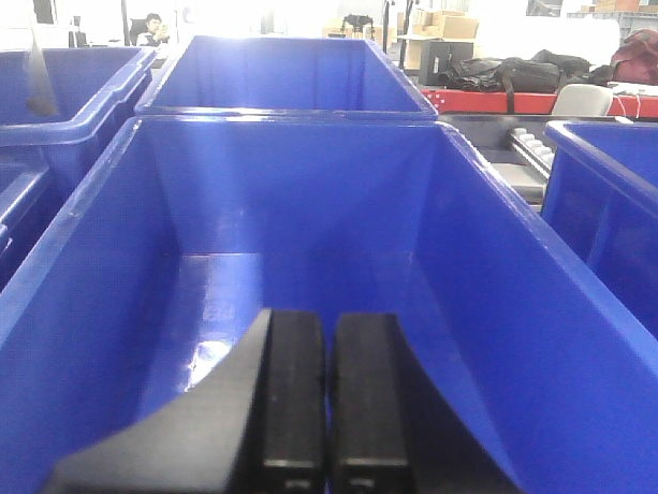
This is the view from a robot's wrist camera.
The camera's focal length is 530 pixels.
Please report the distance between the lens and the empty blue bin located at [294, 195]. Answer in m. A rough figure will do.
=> 0.60
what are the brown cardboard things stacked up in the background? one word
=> boxes
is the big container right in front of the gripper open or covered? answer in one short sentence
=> it's open at the top, with no lid on it.
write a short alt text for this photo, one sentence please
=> a gripper's dark fingers point into a big blue container, with more blue containers around it and a cluttered room behind.
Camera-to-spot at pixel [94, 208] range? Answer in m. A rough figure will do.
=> 0.39
